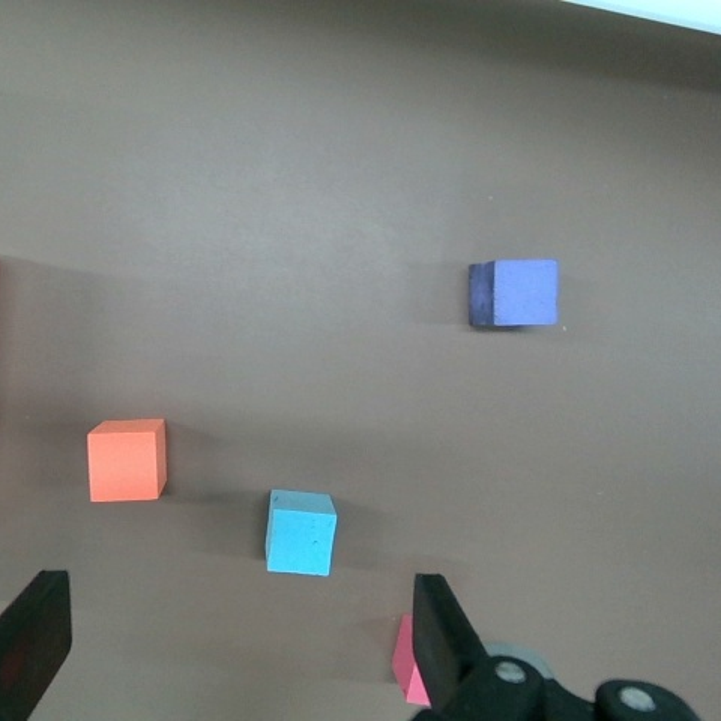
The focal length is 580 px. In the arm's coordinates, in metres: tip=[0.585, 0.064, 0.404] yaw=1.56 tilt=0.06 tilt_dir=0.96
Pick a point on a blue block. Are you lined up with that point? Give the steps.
Blue block: at (301, 526)
Going straight down, the gripper lands at: (250, 380)
Gap right in the picture ~ 0.042 m
Gap up in the picture ~ -0.127 m
Picture right, in the arm's axes = (cos(yaw), sin(yaw)) = (cos(1.56), sin(1.56)) = (0.011, 1.000)
Picture up, in the arm's axes = (-sin(yaw), cos(yaw)) = (-1.000, 0.011)
Move = gap right * picture right + gap up * picture up = 0.042 * (0.011, 1.000) + (-0.127) * (-1.000, 0.011) = (0.127, 0.041) m
Target = tip + move = (0.585, 0.064) + (0.127, 0.041) = (0.712, 0.105) m
Distance to move = sqrt(0.127**2 + 0.041**2) = 0.133 m
Lined up (within 0.02 m)? 0.133 >= 0.02, so no
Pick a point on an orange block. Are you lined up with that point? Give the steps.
Orange block: at (128, 449)
Going straight down, the gripper lands at: (250, 380)
Gap right in the picture ~ -0.109 m
Gap up in the picture ~ -0.051 m
Picture right, in the arm's axes = (cos(yaw), sin(yaw)) = (cos(1.56), sin(1.56)) = (0.011, 1.000)
Picture up, in the arm's axes = (-sin(yaw), cos(yaw)) = (-1.000, 0.011)
Move = gap right * picture right + gap up * picture up = -0.109 * (0.011, 1.000) + (-0.051) * (-1.000, 0.011) = (0.050, -0.110) m
Target = tip + move = (0.585, 0.064) + (0.050, -0.110) = (0.635, -0.046) m
Distance to move = sqrt(0.050**2 + (-0.110)**2) = 0.121 m
Lined up (within 0.02 m)? 0.121 >= 0.02, so no
